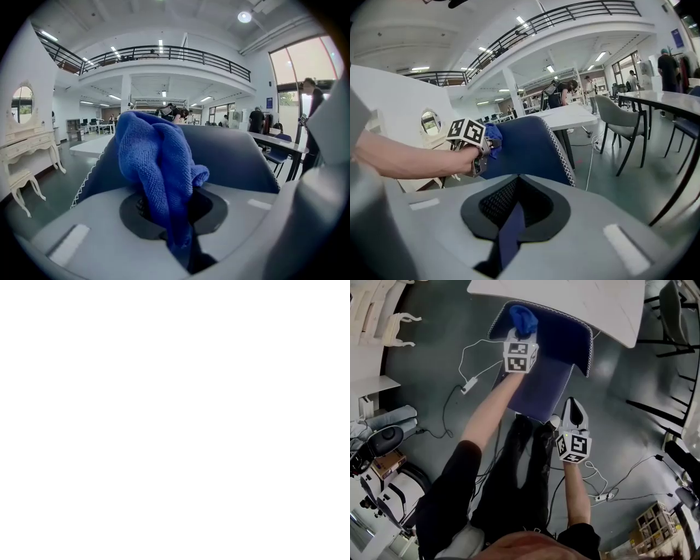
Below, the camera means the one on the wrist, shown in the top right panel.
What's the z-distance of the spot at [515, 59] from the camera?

223.6 cm.

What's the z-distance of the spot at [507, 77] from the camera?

265.0 cm.

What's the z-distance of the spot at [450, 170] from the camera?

17.8 cm.

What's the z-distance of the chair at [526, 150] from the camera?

29.6 cm.

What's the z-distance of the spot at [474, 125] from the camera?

22.3 cm.

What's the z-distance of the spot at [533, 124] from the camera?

29.3 cm.

